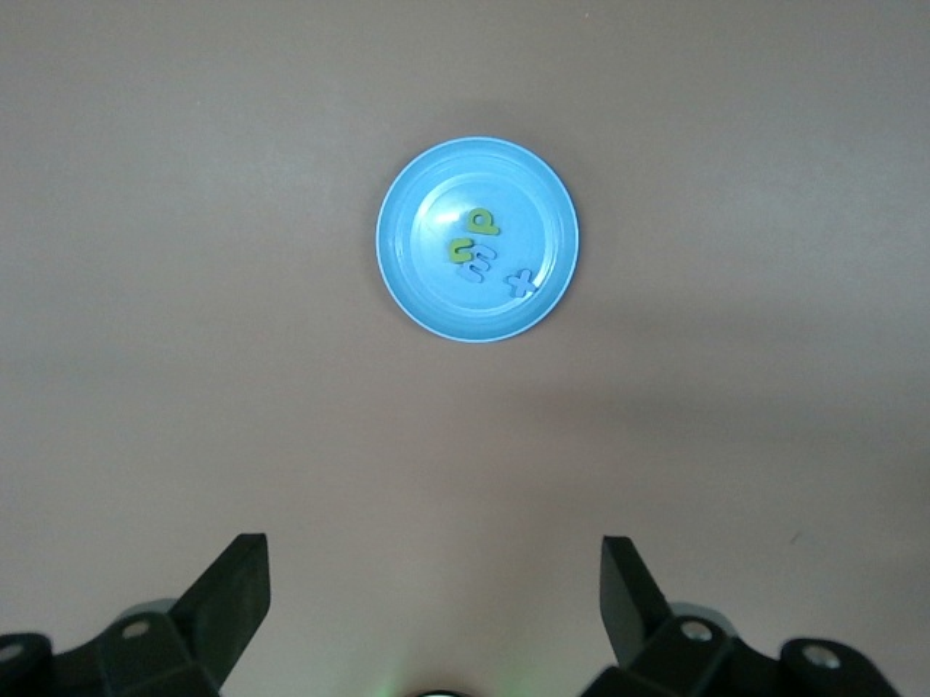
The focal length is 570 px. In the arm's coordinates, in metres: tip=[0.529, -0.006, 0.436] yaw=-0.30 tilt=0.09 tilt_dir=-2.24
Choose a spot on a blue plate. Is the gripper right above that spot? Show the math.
Blue plate: pixel (422, 283)
Spot straight below the gripper: (472, 345)
Offset right in the picture ≈ -0.051 m
Offset up in the picture ≈ 0.064 m
Picture right, in the arm's axes = (cos(yaw), sin(yaw)) = (cos(-0.30), sin(-0.30)) = (0.955, -0.296)
Picture up, in the arm's axes = (-sin(yaw), cos(yaw)) = (0.296, 0.955)
Move = offset right * picture right + offset up * picture up = -0.051 * (0.955, -0.296) + 0.064 * (0.296, 0.955) = (-0.030, 0.076) m
Target = tip + move = (0.529, -0.006) + (-0.030, 0.076) = (0.499, 0.070) m
Distance to move = sqrt((-0.030)^2 + 0.076^2) = 0.082 m
Lined up (within 0.02 m)? 0.082 >= 0.02, so no
